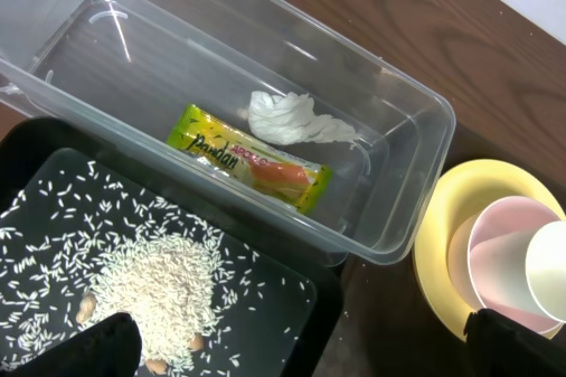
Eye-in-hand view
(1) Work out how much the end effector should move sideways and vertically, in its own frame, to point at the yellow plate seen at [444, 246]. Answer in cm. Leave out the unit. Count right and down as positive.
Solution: 13.9, 12.0
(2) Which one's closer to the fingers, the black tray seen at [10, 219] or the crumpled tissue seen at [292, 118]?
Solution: crumpled tissue
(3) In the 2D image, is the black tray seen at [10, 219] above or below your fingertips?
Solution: Above.
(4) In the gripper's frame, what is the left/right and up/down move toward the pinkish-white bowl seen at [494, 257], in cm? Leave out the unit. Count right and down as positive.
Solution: 16.2, 10.2
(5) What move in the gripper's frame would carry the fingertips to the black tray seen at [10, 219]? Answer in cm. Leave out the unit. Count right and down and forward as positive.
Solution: -21.9, 5.9, 16.7
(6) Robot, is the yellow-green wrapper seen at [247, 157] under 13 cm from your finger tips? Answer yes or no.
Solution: No.
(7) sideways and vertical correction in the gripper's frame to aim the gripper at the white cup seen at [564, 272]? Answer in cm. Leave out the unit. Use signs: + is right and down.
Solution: 20.9, 10.3
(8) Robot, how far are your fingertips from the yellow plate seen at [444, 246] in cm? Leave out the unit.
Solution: 29.0
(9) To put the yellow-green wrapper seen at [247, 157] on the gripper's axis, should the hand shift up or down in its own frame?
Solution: down
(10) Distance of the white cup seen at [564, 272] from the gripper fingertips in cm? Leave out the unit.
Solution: 28.3
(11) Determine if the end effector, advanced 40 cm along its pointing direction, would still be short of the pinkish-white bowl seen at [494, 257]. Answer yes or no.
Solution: No.
